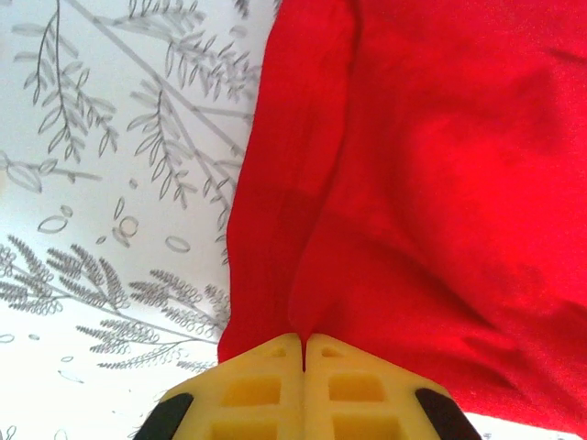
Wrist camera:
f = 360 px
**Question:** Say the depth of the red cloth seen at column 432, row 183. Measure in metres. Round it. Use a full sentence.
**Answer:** The red cloth seen at column 432, row 183 lies at roughly 0.12 metres from the camera.

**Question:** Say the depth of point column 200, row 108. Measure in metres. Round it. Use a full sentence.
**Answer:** Point column 200, row 108 lies at roughly 0.11 metres from the camera.

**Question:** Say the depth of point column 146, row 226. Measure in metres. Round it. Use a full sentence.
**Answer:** Point column 146, row 226 lies at roughly 0.12 metres from the camera.

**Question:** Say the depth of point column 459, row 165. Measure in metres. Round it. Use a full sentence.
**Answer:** Point column 459, row 165 lies at roughly 0.12 metres from the camera.

